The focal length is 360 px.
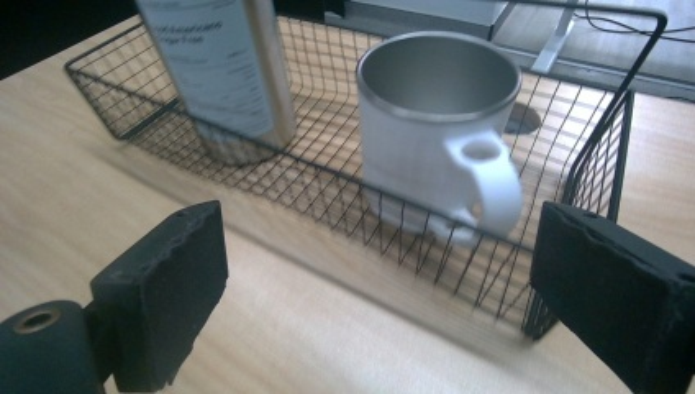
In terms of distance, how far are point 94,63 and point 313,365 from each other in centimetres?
46.7

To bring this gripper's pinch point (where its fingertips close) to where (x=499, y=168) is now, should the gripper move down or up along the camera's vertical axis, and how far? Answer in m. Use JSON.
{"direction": "up", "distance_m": 0.019}

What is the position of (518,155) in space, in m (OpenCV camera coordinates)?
(0.140, -0.034, 0.290)

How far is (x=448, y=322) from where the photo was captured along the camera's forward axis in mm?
206

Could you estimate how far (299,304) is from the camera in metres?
0.219

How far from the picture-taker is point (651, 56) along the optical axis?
1454mm

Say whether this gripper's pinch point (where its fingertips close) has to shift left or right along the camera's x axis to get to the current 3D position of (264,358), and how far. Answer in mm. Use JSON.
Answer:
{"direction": "left", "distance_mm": 55}

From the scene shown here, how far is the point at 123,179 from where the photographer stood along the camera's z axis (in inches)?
11.90

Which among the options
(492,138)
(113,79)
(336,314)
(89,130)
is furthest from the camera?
(113,79)

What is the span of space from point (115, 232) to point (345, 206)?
0.572 ft

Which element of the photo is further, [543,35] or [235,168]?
[543,35]

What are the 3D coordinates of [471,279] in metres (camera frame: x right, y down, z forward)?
(0.078, 0.052, 0.222)

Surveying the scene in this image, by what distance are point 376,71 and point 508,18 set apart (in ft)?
6.181

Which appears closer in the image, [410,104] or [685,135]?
[410,104]

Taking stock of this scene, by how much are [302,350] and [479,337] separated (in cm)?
10.0

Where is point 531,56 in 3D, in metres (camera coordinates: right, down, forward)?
(0.786, -0.593, 1.504)

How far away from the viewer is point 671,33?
155.3 cm

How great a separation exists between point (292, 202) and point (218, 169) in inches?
3.06

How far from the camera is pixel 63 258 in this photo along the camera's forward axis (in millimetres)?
255

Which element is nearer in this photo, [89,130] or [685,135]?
[685,135]

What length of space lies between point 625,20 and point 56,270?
2.230 meters

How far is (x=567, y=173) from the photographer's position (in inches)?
10.77

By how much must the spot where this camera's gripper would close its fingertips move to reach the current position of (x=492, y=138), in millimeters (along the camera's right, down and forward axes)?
(60, -34, 56)

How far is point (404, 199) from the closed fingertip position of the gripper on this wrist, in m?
0.064

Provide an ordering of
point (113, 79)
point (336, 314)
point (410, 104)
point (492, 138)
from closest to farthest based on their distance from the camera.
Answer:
point (492, 138), point (336, 314), point (410, 104), point (113, 79)

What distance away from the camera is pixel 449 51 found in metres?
0.222

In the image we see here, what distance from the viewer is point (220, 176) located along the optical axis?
0.296 meters
